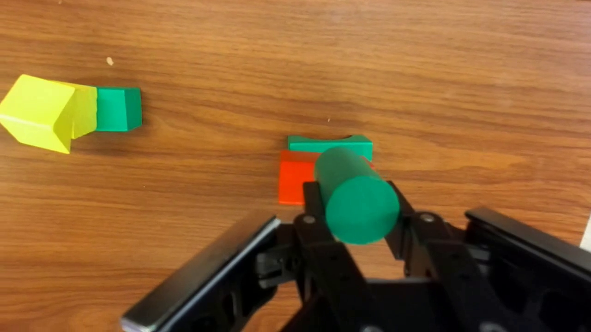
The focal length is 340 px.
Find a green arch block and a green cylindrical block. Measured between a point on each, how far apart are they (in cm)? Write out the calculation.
Green arch block: at (302, 144), depth: about 24.1 cm
Green cylindrical block: at (362, 204), depth: about 14.3 cm
Difference across the image: about 3.9 cm
Depth difference = 24.1 - 14.3 = 9.8 cm
Total distance = sqrt(difference across the image^2 + depth difference^2) = sqrt(3.9^2 + 9.8^2) = 10.5 cm
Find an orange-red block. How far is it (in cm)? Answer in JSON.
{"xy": [296, 162], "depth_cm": 21.1}
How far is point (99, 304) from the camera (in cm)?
29.6
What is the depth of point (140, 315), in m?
0.079
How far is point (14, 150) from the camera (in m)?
0.259
